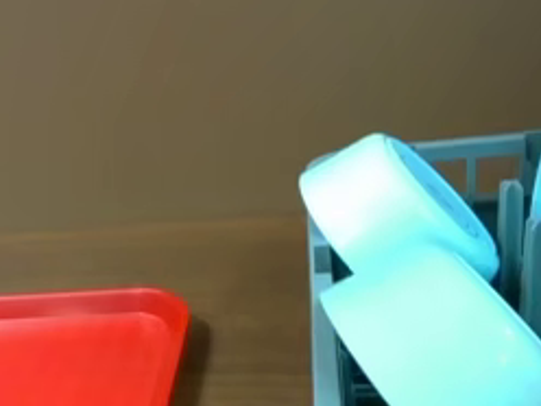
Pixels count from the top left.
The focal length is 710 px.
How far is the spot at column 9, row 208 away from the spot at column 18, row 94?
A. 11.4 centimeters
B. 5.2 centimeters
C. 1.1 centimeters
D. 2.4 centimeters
A.
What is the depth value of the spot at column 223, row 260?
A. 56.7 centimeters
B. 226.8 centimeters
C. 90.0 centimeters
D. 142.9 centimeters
A.
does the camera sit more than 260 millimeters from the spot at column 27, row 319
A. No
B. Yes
B.
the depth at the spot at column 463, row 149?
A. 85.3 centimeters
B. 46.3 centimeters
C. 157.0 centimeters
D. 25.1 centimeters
B.
